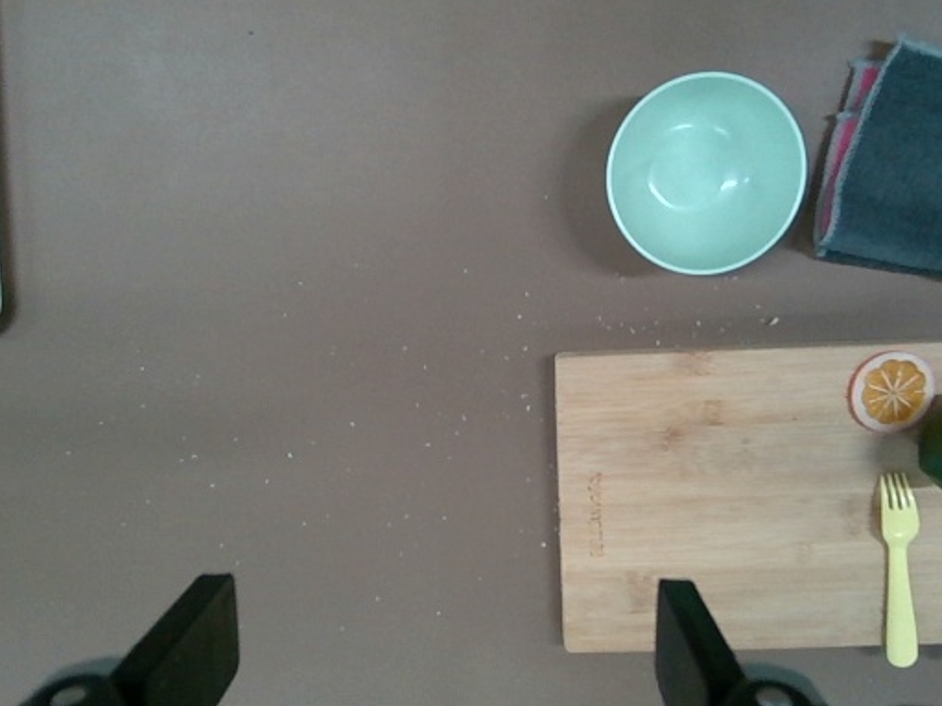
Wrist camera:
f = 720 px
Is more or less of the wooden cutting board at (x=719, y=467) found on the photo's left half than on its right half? less
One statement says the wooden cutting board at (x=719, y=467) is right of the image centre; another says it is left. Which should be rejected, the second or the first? the second
